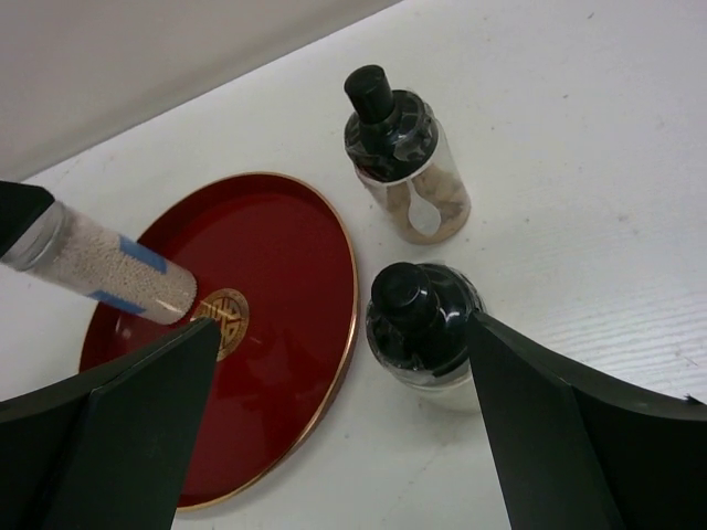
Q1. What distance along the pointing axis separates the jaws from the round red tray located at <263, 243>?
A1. Approximately 208 millimeters.

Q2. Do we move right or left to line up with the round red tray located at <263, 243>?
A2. Easy: left.

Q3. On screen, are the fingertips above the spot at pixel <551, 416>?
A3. Yes.

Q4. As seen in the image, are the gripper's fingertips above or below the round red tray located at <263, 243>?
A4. In the image, the gripper's fingertips are below the round red tray located at <263, 243>.

